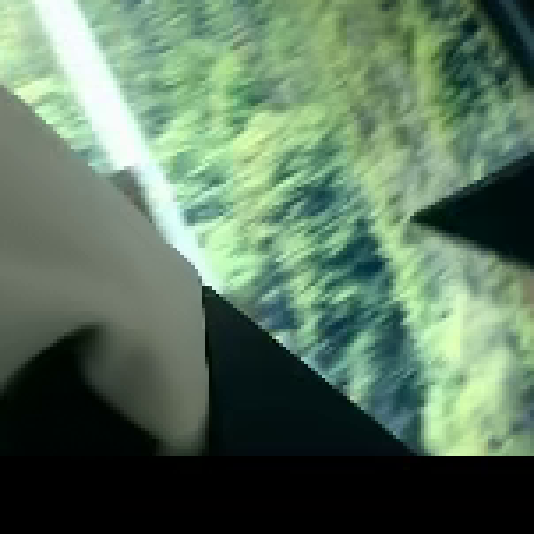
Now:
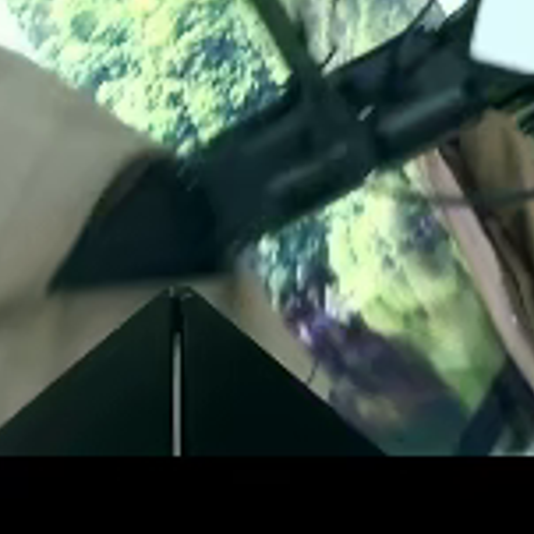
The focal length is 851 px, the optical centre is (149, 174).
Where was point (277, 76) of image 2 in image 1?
[378, 230]
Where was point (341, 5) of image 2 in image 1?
[452, 163]
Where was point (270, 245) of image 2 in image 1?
hidden
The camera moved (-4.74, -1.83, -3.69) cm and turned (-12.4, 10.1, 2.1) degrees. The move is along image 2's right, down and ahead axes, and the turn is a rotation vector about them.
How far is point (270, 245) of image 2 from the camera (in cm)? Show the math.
In image 1: hidden, so can't triangulate
Depth by eye ≈ 57.7 cm
